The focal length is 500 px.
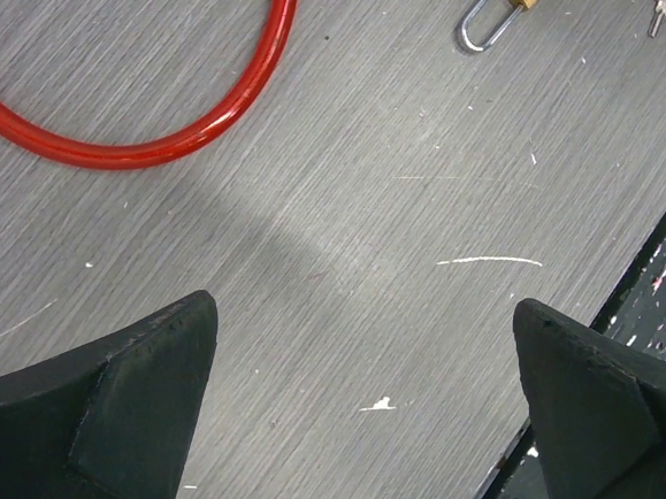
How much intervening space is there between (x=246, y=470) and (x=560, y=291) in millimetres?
238

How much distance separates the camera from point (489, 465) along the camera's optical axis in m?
0.339

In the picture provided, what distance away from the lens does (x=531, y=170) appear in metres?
0.326

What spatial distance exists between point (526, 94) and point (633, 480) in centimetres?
29.1

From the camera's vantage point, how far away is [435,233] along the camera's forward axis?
31.4 cm

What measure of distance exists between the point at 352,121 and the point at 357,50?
42mm

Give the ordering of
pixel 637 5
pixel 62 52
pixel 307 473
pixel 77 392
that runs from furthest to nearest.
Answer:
pixel 637 5, pixel 307 473, pixel 62 52, pixel 77 392

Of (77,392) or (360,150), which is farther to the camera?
(360,150)

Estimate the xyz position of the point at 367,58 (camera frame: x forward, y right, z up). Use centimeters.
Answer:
(29.4, 2.1, 11.4)

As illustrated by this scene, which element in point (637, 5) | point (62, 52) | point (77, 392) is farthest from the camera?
point (637, 5)

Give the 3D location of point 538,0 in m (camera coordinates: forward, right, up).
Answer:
(0.316, 0.136, 0.164)

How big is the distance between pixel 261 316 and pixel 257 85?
5.10 inches

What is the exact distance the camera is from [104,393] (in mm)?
89

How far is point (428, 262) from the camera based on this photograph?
0.314 m

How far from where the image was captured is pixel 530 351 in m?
0.129

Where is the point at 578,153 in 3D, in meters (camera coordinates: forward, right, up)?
(0.333, 0.171, 0.067)

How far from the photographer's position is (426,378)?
321 millimetres

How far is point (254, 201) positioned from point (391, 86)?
0.108 meters

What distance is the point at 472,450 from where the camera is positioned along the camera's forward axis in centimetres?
33.4

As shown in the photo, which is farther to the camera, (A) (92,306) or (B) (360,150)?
(B) (360,150)

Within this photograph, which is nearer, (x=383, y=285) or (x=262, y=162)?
(x=262, y=162)

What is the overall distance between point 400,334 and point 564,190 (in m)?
0.152

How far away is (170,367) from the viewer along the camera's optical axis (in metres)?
0.118
